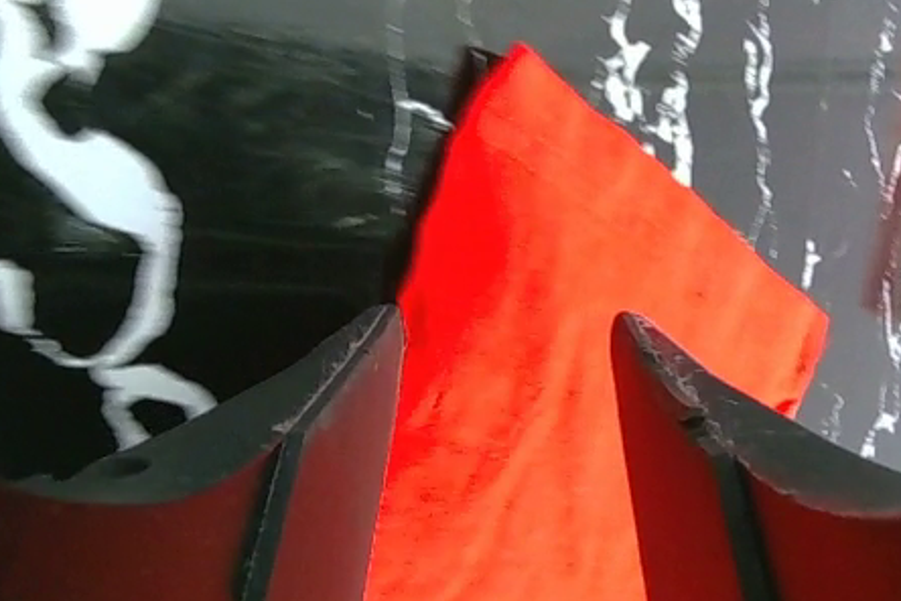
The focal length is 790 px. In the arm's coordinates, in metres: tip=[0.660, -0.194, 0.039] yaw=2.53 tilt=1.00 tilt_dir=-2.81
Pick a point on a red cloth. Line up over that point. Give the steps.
Red cloth: pixel (506, 589)
Where the gripper would land: (448, 314)
Error right in the image ≈ 0.019 m
Error up in the image ≈ -0.069 m
Image right, in the arm's axes = (cos(yaw), sin(yaw)) = (cos(2.53), sin(2.53)) = (-0.819, 0.574)
Image up, in the arm's axes = (-sin(yaw), cos(yaw)) = (-0.574, -0.819)
Move = error right * image right + error up * image up = 0.019 * (-0.819, 0.574) + (-0.069) * (-0.574, -0.819) = (0.024, 0.067) m
Goal = tip + move = (0.660, -0.194) + (0.024, 0.067) = (0.684, -0.127) m
Length of the move = sqrt(0.024^2 + 0.067^2) = 0.071 m
Lined up before the move (within 0.02 m)? 0.071 >= 0.02, so no
